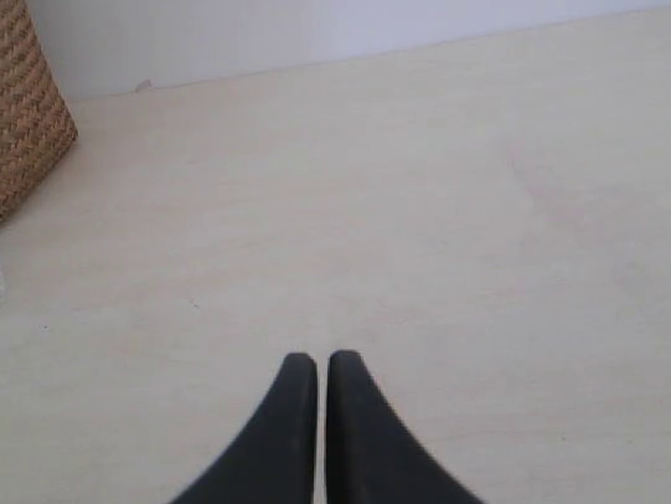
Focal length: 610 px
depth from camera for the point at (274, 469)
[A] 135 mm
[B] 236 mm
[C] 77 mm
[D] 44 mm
C
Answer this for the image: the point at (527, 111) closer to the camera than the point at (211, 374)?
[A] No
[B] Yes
A
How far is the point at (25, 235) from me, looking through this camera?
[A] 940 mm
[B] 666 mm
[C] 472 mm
C
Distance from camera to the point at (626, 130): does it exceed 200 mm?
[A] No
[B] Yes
B
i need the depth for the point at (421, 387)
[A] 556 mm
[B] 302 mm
B
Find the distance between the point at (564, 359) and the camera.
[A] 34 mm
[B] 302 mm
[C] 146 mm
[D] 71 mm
B
